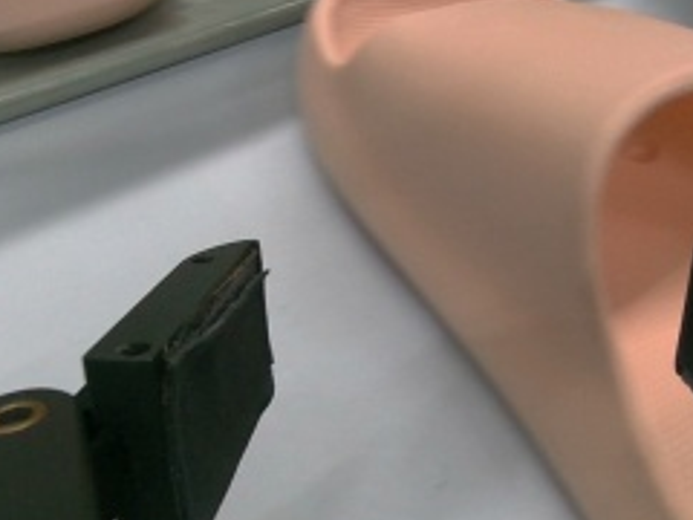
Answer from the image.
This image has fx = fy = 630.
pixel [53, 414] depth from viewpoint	2.9 inches
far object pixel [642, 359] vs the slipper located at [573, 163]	Pixel [642, 359]
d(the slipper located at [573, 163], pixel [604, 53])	1.1 inches
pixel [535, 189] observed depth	4.7 inches
